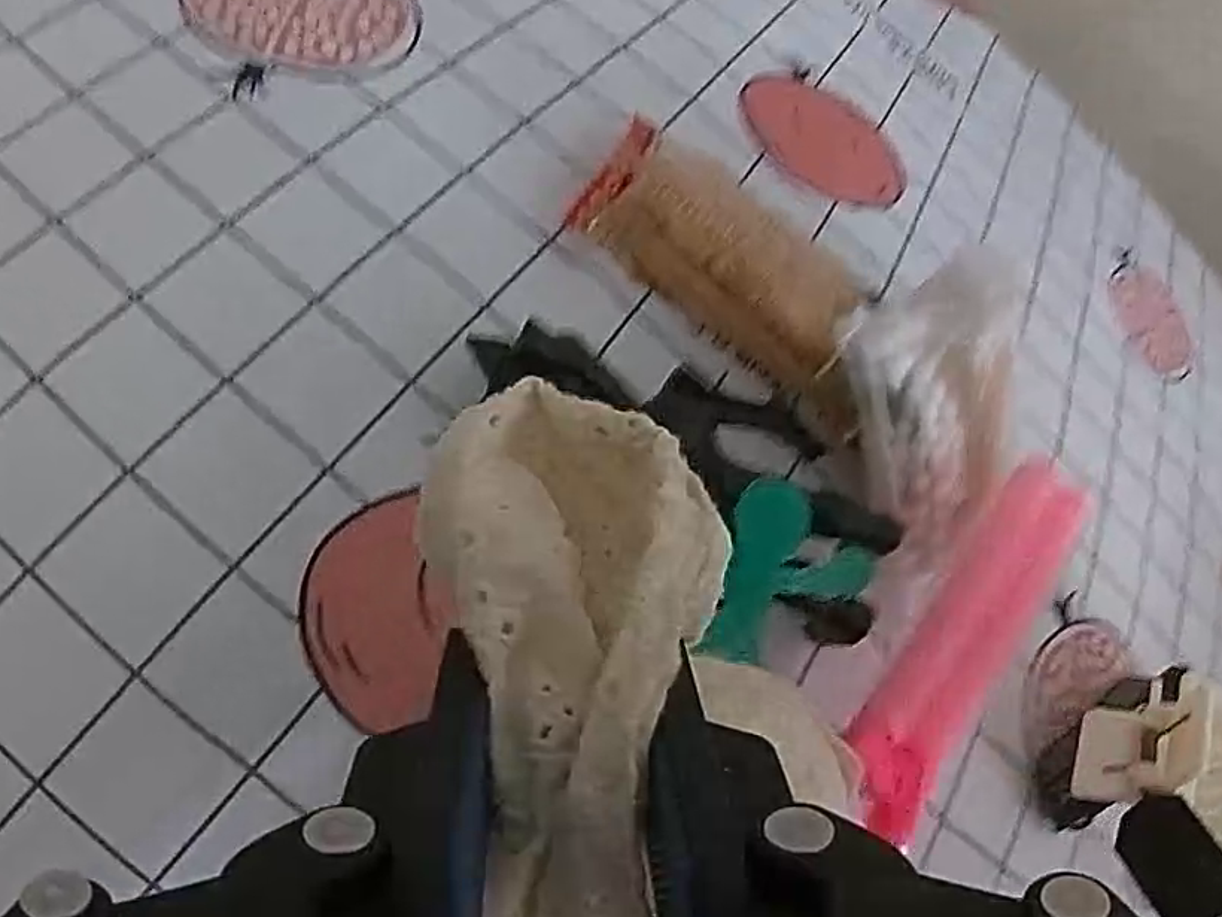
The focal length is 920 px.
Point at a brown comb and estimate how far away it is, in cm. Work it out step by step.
Position in the image: (730, 266)
Edges: (704, 334), (794, 226)
Size in the image = √((794 − 704)² + (334 − 226)²) = 141 px
Actual size ≈ 3.8 cm
Distance = focal length × actual size ÷ size in the image = 920 × 3.8 ÷ 141 = 24.8 cm
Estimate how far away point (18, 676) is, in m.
0.15
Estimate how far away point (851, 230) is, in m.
0.29
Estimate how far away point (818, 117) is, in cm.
31.2
